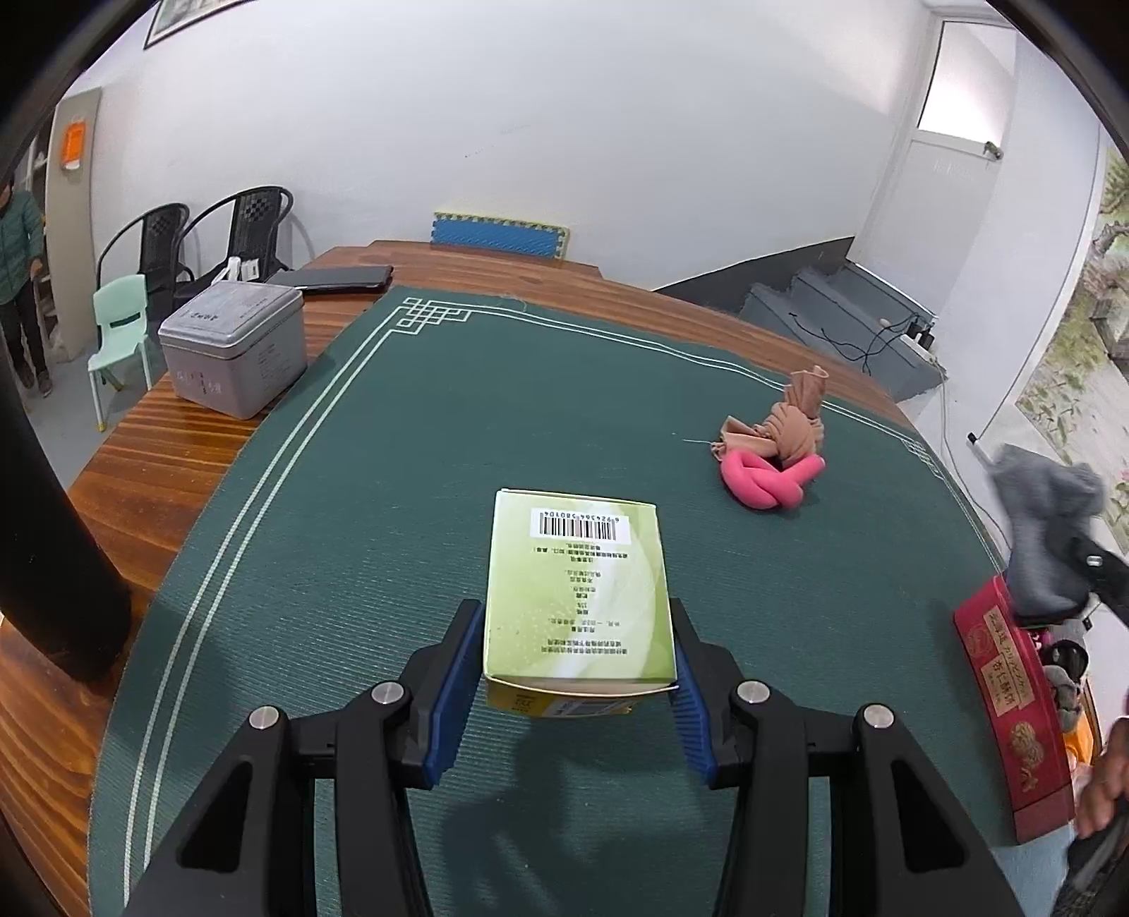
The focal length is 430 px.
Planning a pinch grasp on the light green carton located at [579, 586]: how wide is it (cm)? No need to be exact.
4
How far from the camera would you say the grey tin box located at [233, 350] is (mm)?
196
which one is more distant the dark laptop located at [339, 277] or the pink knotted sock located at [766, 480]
dark laptop
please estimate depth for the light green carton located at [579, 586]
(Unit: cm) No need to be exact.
10
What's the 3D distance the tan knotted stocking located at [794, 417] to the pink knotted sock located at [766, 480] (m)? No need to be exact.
0.07
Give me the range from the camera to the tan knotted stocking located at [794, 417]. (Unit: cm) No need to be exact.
30
